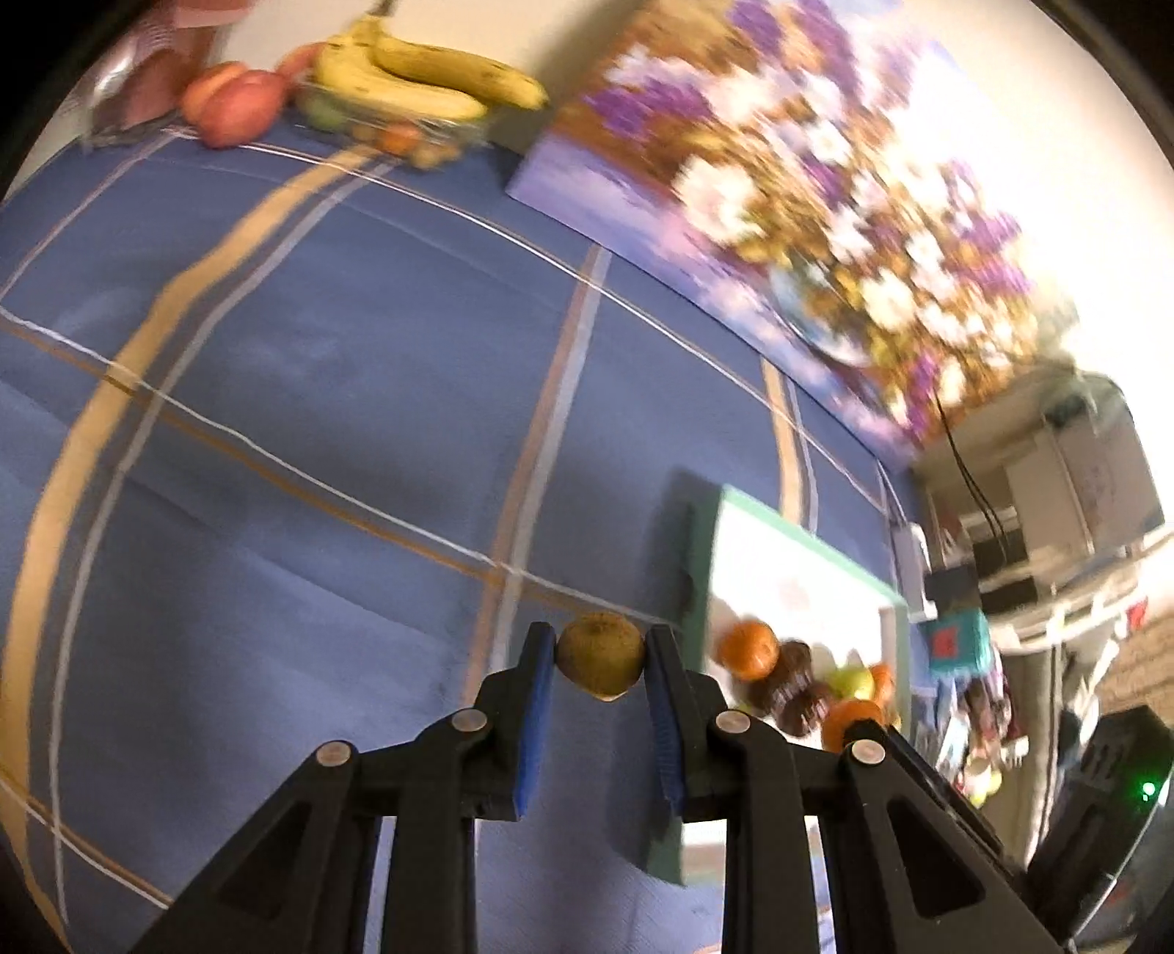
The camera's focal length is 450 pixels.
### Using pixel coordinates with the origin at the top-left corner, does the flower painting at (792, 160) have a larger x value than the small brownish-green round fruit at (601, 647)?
yes

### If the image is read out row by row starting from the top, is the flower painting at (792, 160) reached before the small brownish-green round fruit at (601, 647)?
yes

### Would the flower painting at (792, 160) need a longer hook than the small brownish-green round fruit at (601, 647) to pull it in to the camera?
yes

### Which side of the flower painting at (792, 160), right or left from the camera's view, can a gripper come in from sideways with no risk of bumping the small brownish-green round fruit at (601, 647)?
right

